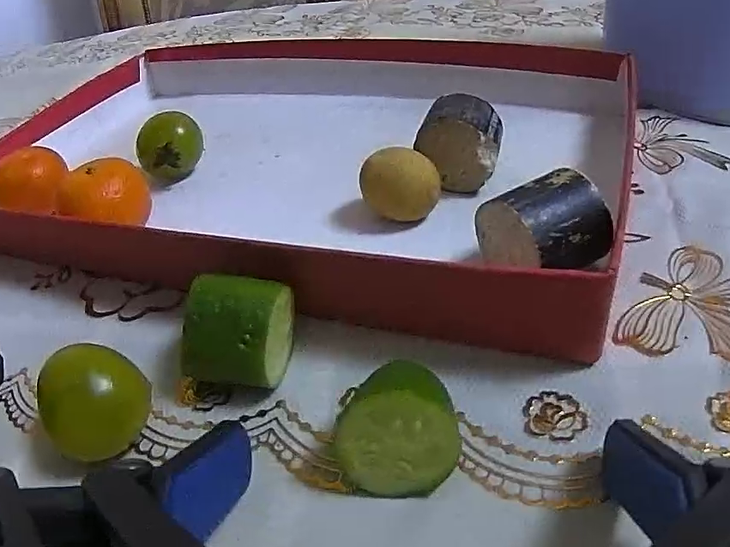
Prompt: Is the small yellow fruit near [400, 181] a place that the green tomato near [90, 390] reaches by moving closer to the camera or farther from the camera?
A: closer B: farther
Response: B

Prompt: is the green tomato near [90, 390] farther from the camera than the shallow red-rimmed white tray near [290, 116] or closer? choose one please
A: farther B: closer
Response: B

Prompt: In the wrist camera image, does the green tomato near [90, 390] need to be moved right or left to be at the small yellow fruit near [400, 181]?
A: left B: right
Response: B

Prompt: I'm curious, is the small yellow fruit near [400, 181] narrower than 0.017 m?
A: No B: Yes
Response: A

Prompt: If the green tomato near [90, 390] were slid to the shallow red-rimmed white tray near [290, 116], which way would it move in the image, down or up?
A: up B: down
Response: A

